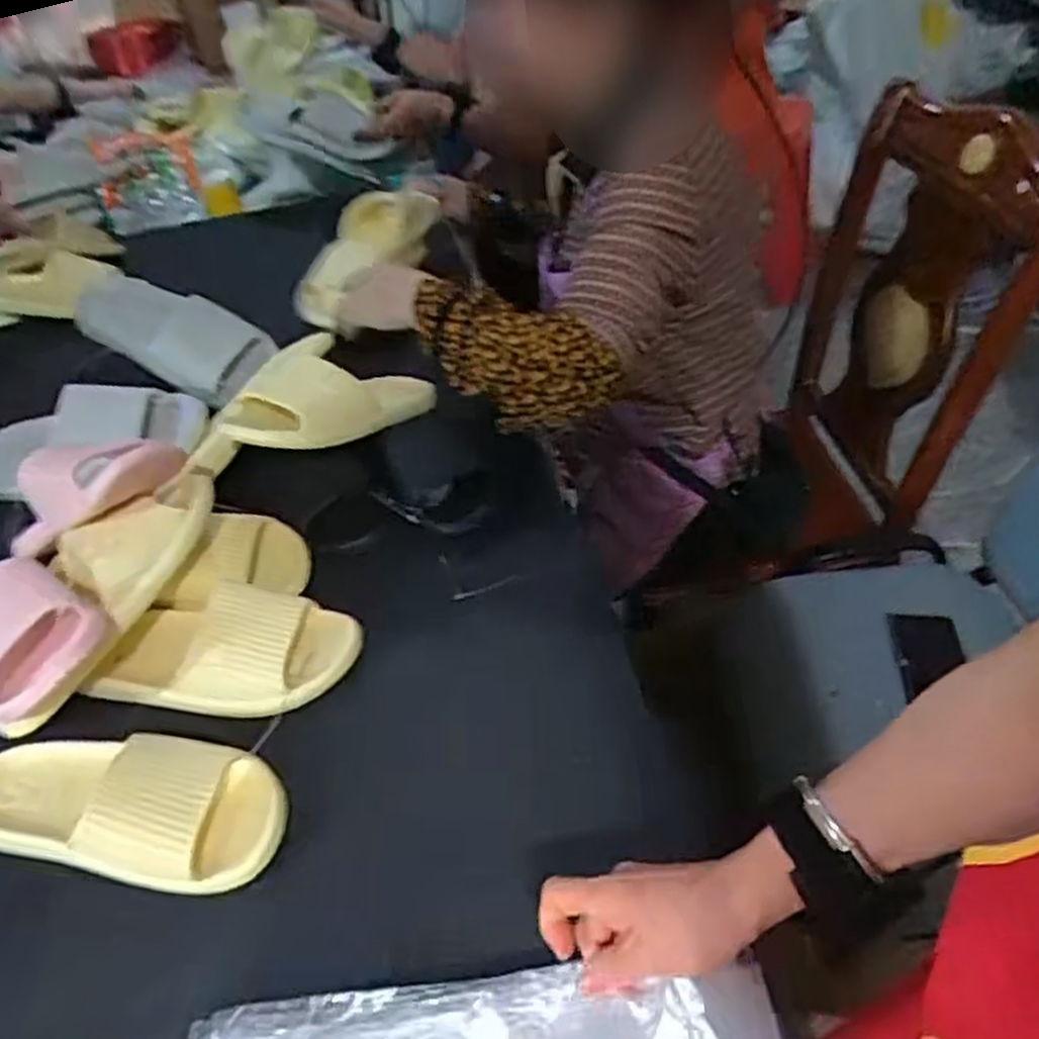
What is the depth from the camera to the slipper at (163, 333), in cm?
96.8
